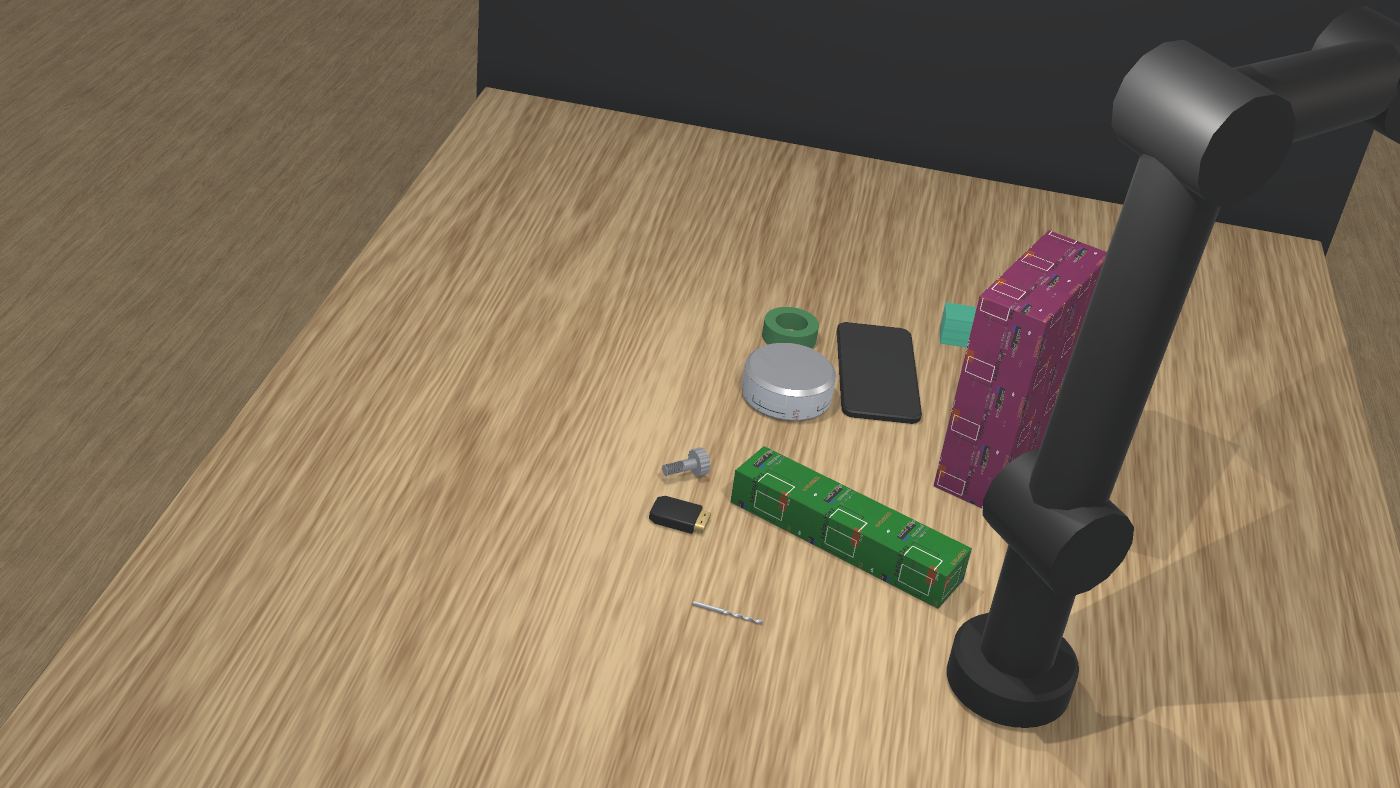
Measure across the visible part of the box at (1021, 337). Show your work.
True size ~ 24.4 cm
Opposite edges: (965, 500), (1057, 233)
Size in the image = sqrt((1057 - 965)**2 + (500 - 233)**2) = 282 px
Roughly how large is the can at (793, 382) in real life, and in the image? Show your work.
True size ~ 8.3 cm
Opposite edges: (744, 373), (833, 390)
Size in the image = sqrt((833 - 744)**2 + (390 - 373)**2) = 91 px
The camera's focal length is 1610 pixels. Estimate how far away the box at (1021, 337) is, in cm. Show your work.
Distance = focal length * true size / size in the image = 1610 * 24.4 / 282 = 139.3 cm
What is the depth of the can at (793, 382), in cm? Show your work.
Distance = focal length * true size / size in the image = 1610 * 8.3 / 91 = 146.8 cm
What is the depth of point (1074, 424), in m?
1.066
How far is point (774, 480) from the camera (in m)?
1.345
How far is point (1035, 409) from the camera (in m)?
1.374
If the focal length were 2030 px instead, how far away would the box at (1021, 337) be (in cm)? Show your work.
Distance = focal length * true size / size in the image = 2030 * 24.4 / 282 = 175.6 cm
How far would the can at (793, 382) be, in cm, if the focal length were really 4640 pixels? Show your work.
Distance = focal length * true size / size in the image = 4640 * 8.3 / 91 = 423.2 cm
